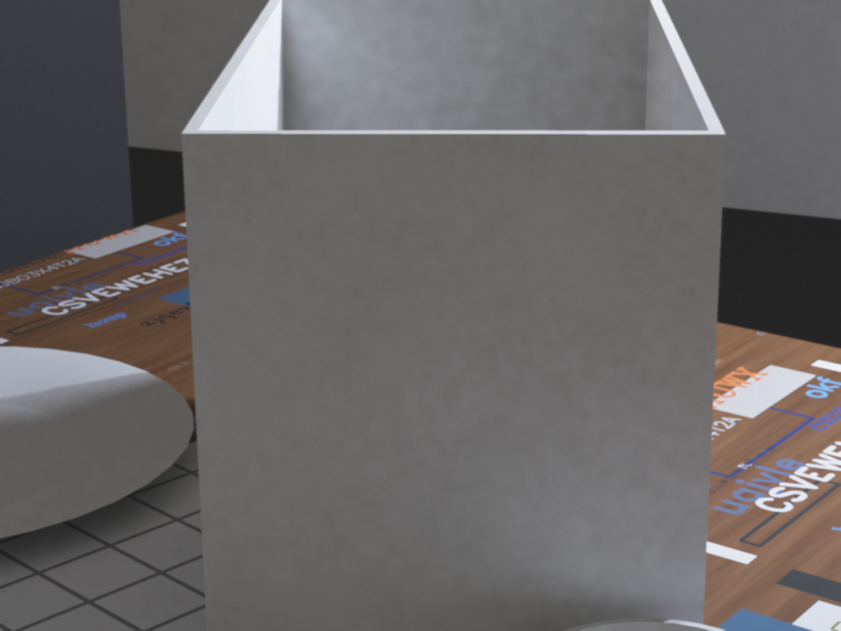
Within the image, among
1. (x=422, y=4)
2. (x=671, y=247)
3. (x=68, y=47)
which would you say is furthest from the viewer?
(x=68, y=47)

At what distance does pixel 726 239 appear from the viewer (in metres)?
4.062

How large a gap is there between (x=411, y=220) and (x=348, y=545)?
0.137 m

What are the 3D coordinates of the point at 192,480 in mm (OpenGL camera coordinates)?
(-113, -82, -942)

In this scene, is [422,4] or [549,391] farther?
[422,4]

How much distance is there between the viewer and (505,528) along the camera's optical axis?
748 mm

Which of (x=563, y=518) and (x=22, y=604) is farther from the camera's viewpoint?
(x=22, y=604)

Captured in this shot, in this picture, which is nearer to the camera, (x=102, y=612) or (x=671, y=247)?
(x=671, y=247)

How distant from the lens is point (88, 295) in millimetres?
1222

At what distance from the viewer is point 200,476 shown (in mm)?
746

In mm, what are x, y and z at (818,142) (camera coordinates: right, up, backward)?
(875, 380, -4168)

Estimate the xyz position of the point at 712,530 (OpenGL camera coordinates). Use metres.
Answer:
(0.137, -0.100, -0.886)

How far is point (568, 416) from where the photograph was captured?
0.731m

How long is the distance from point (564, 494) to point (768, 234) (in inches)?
135.10

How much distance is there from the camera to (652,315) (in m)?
0.717

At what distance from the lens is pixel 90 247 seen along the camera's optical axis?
1.321 metres

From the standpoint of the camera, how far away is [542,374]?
726 mm

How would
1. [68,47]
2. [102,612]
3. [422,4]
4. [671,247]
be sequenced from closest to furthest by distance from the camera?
[671,247]
[102,612]
[422,4]
[68,47]

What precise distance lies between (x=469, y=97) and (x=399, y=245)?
0.296 m

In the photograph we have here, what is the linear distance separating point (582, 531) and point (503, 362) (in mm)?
78

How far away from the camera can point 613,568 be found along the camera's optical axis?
0.752 m

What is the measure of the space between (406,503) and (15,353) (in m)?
0.400

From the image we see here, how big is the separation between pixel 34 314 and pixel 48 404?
0.175m
